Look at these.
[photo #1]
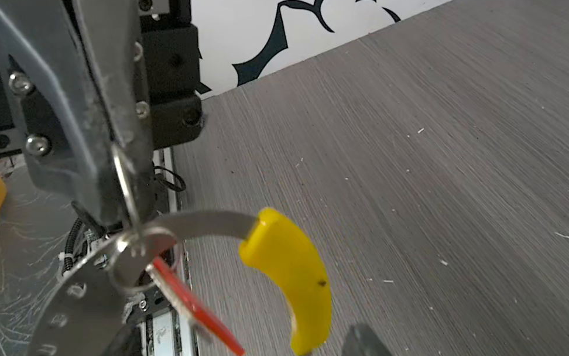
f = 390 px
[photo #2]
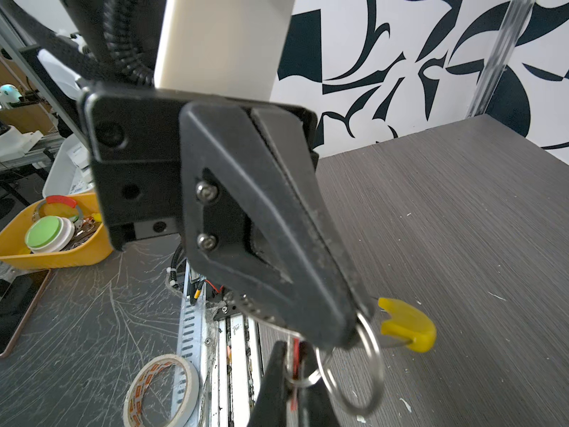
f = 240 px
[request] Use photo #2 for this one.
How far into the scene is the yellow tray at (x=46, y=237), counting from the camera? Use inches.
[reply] ~20.6 inches.
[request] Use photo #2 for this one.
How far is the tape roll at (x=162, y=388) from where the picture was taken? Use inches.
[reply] ~13.7 inches.
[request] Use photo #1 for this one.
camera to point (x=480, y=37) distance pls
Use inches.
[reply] ~24.9 inches.
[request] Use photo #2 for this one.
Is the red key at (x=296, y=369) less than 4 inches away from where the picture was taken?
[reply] Yep.
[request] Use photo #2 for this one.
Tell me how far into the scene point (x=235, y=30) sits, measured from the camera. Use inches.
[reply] ~3.7 inches.
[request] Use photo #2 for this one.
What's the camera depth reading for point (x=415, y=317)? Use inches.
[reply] ~3.7 inches.
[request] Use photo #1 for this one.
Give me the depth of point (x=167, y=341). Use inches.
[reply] ~16.5 inches.
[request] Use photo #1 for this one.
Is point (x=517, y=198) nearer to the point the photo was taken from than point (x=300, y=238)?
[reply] Nope.
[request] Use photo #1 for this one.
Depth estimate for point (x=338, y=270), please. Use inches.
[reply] ~17.2 inches.
